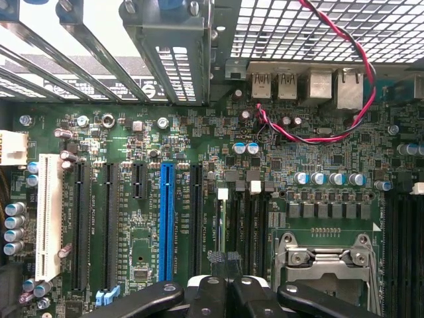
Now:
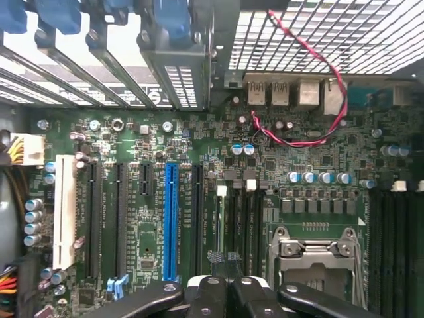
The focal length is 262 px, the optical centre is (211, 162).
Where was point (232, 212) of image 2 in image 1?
[234, 217]
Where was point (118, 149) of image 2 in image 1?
[109, 147]
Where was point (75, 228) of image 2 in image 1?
[61, 235]
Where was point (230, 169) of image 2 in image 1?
[231, 170]
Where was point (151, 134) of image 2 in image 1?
[145, 131]
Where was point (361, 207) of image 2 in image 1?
[376, 211]
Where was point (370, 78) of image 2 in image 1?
[388, 68]
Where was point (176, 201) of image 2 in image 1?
[172, 205]
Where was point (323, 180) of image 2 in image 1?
[335, 181]
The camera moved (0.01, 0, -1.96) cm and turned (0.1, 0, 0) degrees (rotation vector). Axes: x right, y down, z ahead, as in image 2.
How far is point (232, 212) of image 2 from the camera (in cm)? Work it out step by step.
In image 1: (234, 217)
Lens distortion: small
With the camera's turn undone = (234, 217) rotated by (-0.1, 0, 0) degrees = (234, 217)
Parallax in y = 217 − 212 = 5 px, too small to triangulate
Estimated depth ≈ 21.0 cm
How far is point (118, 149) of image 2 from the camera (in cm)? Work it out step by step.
In image 1: (109, 147)
Lens distortion: small
With the camera's turn undone = (109, 147) rotated by (-0.1, 0, 0) degrees = (109, 147)
Parallax in x = 109 − 118 = -9 px, too small to triangulate
Estimated depth ≈ 21.1 cm
